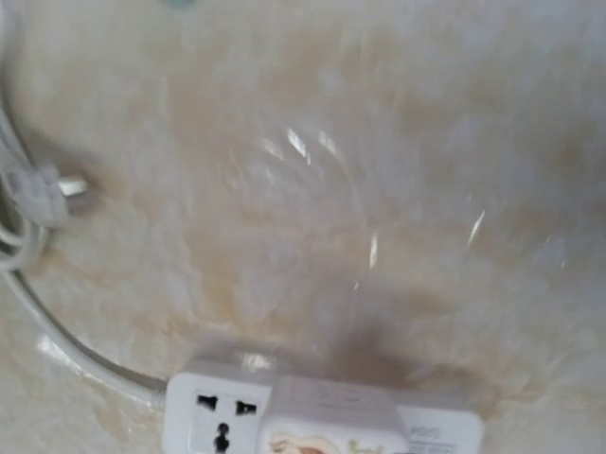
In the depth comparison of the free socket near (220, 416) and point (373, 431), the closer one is point (373, 431).
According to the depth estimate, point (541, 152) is 0.25 m from the camera.
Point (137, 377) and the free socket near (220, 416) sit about 0.06 m from each other.
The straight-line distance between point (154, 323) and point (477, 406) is 0.19 m.
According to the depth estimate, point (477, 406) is 0.25 m from the camera.
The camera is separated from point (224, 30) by 0.26 m.
